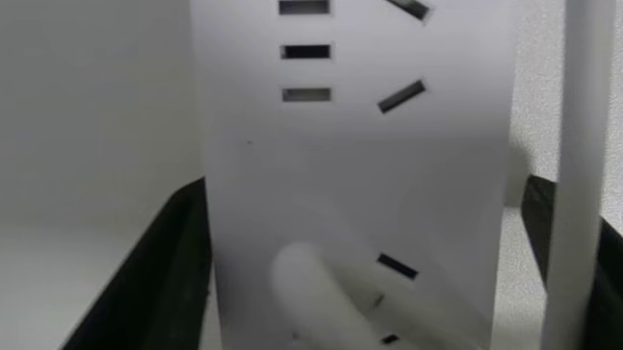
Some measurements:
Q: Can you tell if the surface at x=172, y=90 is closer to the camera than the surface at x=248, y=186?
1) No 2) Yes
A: 1)
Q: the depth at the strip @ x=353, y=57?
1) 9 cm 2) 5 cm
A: 1)
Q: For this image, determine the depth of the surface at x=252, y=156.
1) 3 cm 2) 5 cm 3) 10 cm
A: 3)
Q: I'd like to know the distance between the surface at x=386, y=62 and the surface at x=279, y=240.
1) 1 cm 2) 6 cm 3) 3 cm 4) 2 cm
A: 3)
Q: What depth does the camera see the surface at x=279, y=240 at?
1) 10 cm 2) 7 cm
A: 1)
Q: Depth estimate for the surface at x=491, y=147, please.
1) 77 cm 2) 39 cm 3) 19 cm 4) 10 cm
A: 4)
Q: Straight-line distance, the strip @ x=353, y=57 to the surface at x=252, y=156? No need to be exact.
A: 2 cm
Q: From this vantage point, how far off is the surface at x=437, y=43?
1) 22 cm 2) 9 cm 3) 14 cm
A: 2)
